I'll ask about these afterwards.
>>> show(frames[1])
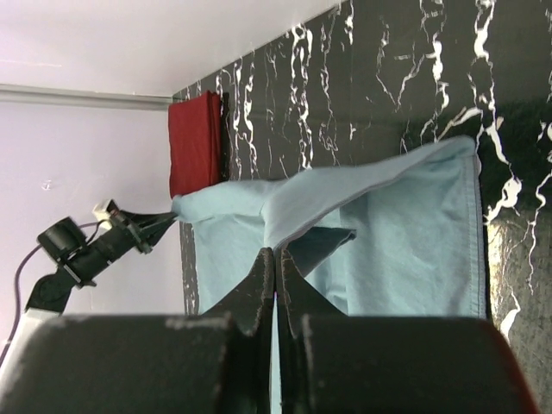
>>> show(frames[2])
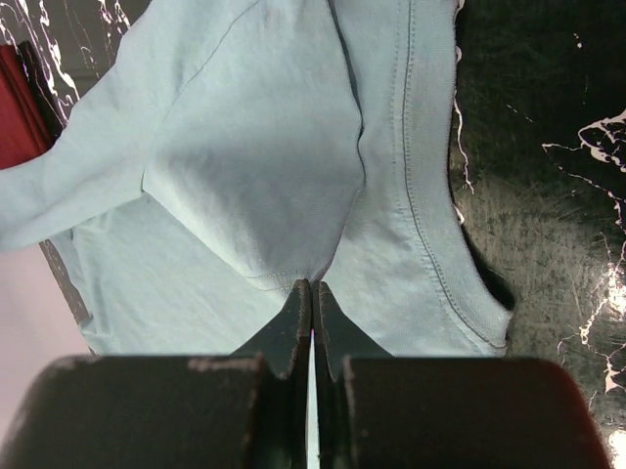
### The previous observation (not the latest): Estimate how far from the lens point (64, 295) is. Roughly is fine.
Approximately 595 mm

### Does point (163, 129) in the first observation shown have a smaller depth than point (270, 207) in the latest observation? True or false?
False

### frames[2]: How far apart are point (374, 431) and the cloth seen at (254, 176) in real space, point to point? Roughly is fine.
Approximately 212 mm

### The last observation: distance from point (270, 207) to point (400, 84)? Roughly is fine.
Approximately 95 mm

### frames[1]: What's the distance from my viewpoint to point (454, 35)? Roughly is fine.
Approximately 253 mm

